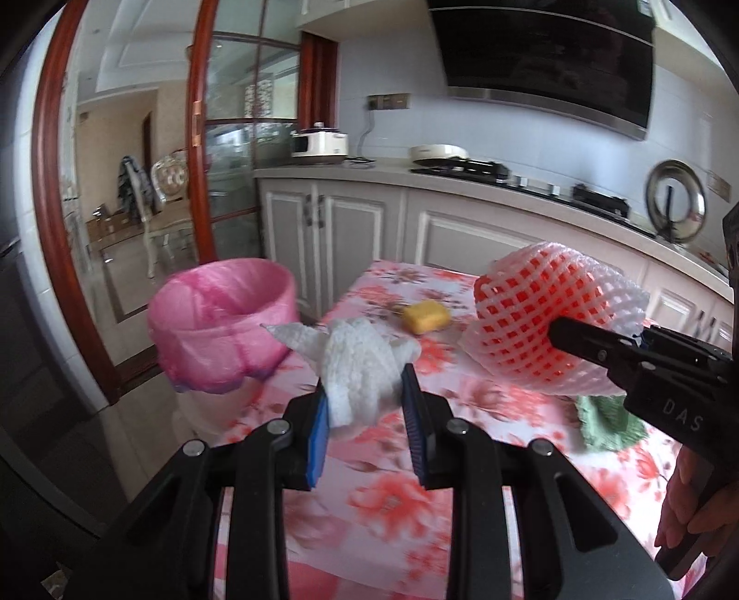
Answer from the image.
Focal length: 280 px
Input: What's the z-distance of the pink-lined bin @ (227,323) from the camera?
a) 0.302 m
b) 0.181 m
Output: a
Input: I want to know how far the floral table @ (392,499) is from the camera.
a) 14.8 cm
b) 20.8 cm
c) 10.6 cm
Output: b
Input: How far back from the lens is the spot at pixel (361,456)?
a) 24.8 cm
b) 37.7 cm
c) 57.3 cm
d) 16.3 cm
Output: a
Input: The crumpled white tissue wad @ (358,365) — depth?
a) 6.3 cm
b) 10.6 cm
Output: b
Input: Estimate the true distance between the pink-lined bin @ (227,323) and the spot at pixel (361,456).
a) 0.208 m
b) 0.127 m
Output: a
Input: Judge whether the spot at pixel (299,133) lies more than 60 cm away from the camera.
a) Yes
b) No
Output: a
